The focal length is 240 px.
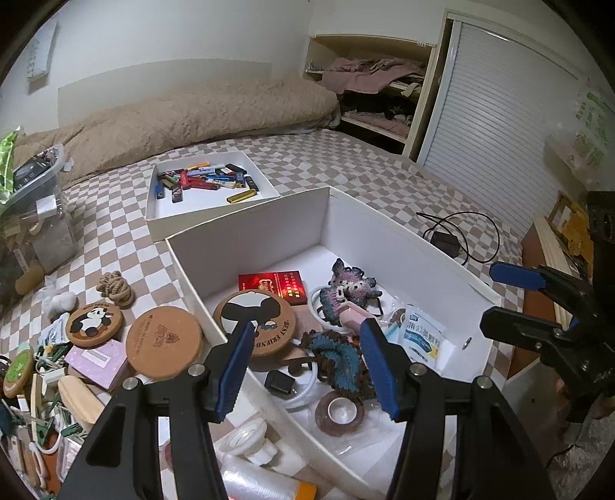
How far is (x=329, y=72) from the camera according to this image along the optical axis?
102.1 centimetres

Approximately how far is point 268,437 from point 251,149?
86.2cm

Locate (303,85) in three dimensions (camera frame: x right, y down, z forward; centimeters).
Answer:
(-0.5, -94.2, 99.0)

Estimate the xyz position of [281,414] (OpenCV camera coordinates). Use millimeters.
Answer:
(-14, 94, 125)

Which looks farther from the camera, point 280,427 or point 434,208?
point 434,208

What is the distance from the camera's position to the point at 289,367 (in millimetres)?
245

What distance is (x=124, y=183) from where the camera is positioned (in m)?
0.52

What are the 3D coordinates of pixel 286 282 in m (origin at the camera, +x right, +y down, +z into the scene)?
(-0.026, 0.026, 0.323)

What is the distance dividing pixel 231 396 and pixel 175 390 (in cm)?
2.2

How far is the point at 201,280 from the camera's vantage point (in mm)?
284

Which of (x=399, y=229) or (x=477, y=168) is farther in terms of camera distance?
(x=477, y=168)

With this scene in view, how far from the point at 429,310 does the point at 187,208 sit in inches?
19.89

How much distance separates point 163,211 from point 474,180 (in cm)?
111.5

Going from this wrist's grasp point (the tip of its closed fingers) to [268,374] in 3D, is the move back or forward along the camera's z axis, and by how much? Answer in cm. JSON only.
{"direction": "forward", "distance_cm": 9.8}

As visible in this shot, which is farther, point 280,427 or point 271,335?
point 271,335

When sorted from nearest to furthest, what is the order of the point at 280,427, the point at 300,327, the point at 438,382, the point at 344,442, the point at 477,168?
the point at 438,382 → the point at 280,427 → the point at 344,442 → the point at 300,327 → the point at 477,168

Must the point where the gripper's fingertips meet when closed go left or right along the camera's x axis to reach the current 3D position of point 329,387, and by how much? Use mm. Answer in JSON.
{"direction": "right", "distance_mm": 28}

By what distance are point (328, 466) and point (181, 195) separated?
0.57m

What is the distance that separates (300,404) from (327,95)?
1.24 m

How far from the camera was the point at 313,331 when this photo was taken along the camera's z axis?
0.875 feet

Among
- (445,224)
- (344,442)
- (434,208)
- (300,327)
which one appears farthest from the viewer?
(434,208)

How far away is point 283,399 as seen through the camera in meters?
0.22

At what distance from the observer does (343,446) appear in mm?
188

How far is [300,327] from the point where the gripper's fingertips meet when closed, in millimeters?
152

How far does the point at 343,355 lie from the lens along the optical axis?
0.689 ft

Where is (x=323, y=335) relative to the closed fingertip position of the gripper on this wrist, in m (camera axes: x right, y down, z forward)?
(0.019, 0.037, 0.097)

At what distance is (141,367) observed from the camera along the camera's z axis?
0.611 feet
